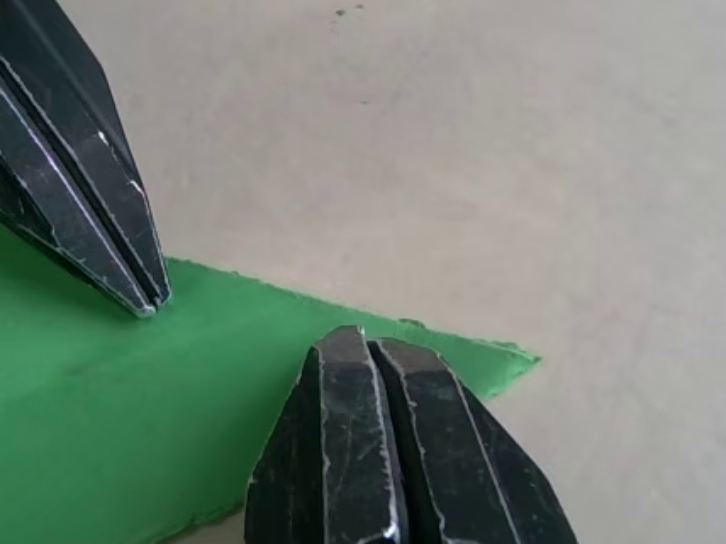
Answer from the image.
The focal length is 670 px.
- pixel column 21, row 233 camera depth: 4.1in.
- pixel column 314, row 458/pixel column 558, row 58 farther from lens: Pixel column 558, row 58.
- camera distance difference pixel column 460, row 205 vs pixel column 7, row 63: 0.9in.
